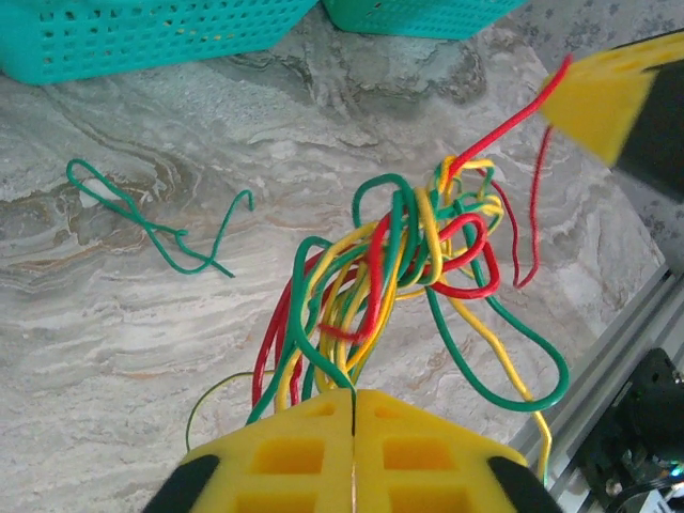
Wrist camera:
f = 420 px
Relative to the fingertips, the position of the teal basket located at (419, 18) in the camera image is higher.
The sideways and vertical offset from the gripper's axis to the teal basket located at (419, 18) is 6.5 cm to the right and 10.7 cm up.
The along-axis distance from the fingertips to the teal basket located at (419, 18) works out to 40.3 cm.
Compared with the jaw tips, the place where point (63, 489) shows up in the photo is lower.
